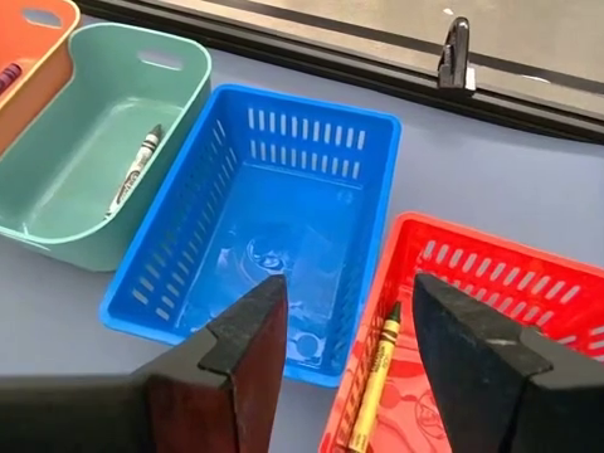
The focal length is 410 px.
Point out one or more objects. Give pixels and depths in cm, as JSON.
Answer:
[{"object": "red basket", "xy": [569, 296], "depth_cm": 19.6}]

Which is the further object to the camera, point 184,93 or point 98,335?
point 184,93

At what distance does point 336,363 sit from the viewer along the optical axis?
193mm

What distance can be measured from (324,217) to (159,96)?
0.509 ft

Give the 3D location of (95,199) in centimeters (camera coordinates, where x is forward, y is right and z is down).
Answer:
(27.2, -13.6, -1.8)

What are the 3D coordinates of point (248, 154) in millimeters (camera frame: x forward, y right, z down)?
(277, -36, -49)

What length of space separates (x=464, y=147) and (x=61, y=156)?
278 millimetres

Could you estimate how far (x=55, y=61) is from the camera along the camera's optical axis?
25.2cm

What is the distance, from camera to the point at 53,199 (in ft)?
0.890

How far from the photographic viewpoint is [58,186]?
0.902ft

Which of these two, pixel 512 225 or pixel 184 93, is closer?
pixel 512 225

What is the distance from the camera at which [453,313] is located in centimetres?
8.2

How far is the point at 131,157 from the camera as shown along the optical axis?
0.952 ft

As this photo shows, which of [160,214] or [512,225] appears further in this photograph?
[512,225]

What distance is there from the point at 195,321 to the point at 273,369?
0.157 meters

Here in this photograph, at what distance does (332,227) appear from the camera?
0.850ft

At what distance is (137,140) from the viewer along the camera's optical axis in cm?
29.8

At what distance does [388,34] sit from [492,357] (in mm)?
1487
